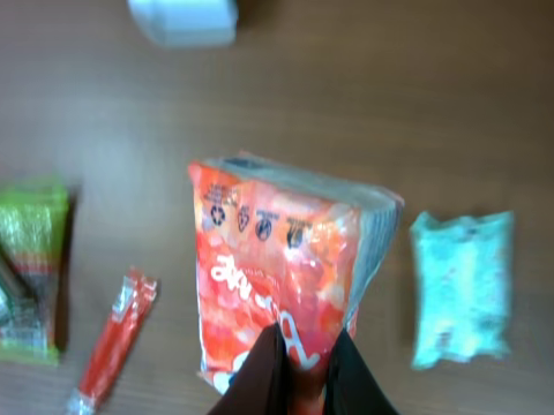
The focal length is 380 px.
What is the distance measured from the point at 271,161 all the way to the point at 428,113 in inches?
6.32

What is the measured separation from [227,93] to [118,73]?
0.12m

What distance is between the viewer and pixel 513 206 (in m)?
0.34

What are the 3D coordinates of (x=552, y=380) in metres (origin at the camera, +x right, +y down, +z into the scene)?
(0.255, 0.161, 0.324)

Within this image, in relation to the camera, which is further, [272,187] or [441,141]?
[441,141]

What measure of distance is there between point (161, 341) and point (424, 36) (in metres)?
0.40

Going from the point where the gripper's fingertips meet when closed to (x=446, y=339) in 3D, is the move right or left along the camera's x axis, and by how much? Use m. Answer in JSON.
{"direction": "right", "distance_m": 0.139}

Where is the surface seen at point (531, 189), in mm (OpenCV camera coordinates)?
(242, -17, 335)

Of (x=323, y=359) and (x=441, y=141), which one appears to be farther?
(x=441, y=141)

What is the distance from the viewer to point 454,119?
349mm

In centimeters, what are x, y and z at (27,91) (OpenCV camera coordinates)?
(-26.3, -12.3, 41.5)

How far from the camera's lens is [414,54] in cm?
35.7

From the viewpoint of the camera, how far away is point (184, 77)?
1.281 ft

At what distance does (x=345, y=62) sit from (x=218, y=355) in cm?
33.0

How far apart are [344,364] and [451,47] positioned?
1.226ft

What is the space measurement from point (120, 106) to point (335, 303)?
0.39 metres

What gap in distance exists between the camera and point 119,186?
1.295ft

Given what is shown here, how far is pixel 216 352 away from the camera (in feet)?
0.35

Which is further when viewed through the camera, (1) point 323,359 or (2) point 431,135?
(2) point 431,135

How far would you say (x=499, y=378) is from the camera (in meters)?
0.33

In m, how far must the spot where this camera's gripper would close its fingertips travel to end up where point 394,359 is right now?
0.29

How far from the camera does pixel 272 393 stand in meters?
0.07

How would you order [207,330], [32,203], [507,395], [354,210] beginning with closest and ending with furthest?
[354,210] → [207,330] → [507,395] → [32,203]

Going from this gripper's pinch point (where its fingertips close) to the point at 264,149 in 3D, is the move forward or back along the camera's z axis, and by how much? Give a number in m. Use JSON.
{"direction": "forward", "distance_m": 0.280}

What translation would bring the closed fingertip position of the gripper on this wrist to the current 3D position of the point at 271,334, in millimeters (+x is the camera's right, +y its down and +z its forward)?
(-9, -6, -10)

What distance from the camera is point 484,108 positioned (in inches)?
13.57

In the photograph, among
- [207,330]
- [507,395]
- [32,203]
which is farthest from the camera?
[32,203]
